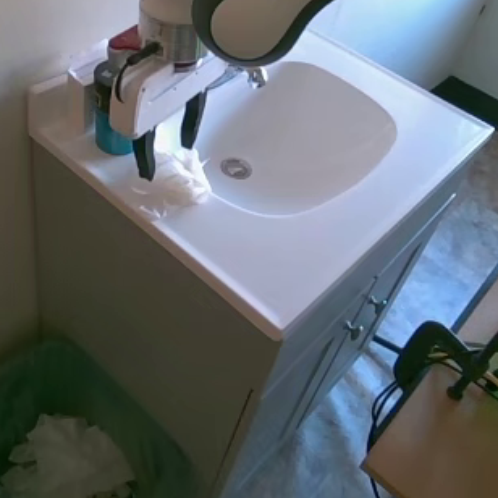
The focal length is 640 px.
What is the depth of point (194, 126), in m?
0.846
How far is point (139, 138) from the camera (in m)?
0.764
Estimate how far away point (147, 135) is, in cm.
75.1
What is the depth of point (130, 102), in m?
0.686
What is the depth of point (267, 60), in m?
0.585
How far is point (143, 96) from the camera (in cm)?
69.0
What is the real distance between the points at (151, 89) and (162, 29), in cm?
6.6
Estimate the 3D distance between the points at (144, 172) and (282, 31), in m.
0.309
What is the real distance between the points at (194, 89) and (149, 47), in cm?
10.4
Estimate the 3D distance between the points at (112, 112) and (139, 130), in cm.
3.7
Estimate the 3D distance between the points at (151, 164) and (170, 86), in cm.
10.7
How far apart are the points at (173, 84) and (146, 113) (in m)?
0.054
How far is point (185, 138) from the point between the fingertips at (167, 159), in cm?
4.2
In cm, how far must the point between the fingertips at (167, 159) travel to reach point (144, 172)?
4.9
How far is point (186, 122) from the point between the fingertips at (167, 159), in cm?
5.6
